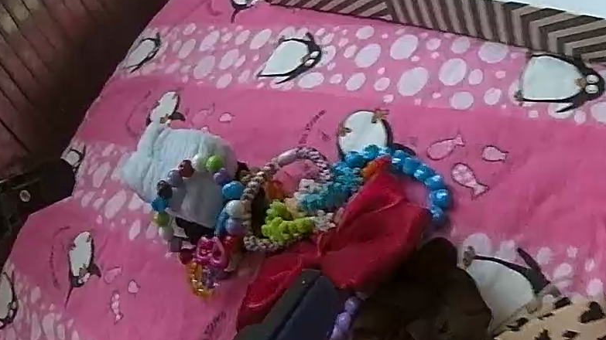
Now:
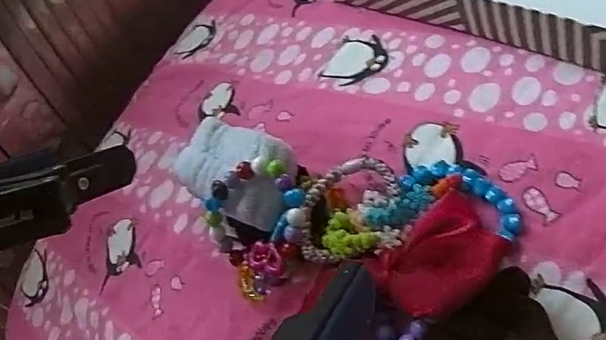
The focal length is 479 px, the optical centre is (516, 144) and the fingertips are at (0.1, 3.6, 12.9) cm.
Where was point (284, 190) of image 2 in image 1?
[222, 184]
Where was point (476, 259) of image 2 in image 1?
[400, 230]
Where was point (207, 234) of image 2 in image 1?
[158, 237]
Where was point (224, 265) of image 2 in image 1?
[175, 264]
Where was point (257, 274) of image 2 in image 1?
[204, 268]
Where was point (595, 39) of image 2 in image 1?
[516, 14]
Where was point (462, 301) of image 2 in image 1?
[384, 271]
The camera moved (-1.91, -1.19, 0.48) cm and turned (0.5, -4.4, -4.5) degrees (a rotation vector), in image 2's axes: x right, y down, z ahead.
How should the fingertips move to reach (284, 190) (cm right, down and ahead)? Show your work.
Same point in image 1: (222, 184)
Lens distortion: too large to triangulate
Estimated depth ≈ 21.5 cm
Right of the camera ≈ -11.4 cm
Down from the camera ≈ 2.3 cm
From the fingertips = (right, down, depth) - fingertips = (-11.4, 2.3, 21.5) - (0.1, 3.6, 12.9) = (-11.5, -1.3, 8.6) cm
Between the fingers? no
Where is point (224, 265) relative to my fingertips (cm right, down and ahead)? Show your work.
Same point in image 1: (175, 264)
Lens distortion: noticeable, but triangulation still works here
Without the rotation = (175, 264) rotated by (-0.5, 4.4, 4.5) degrees = (219, 238)
Disparity in y = 238 - 265 = -27 px
Pixels from centre = 238 - 144 = 94 px
Depth = (focal length × move down - pixels from centre × move ahead) / disparity = (479 × (-1.19) - 94 × 0.48) / (-27) = (-570.01 - 45.12) / (-27) = -615.13 / (-27) = 22.8 cm
Right of the camera ≈ -16.6 cm
Down from the camera ≈ 6.9 cm
From the fingertips = (right, down, depth) - fingertips = (-16.6, 6.9, 22.8) - (0.1, 3.6, 12.9) = (-16.7, 3.3, 9.9) cm
Between the fingers? no
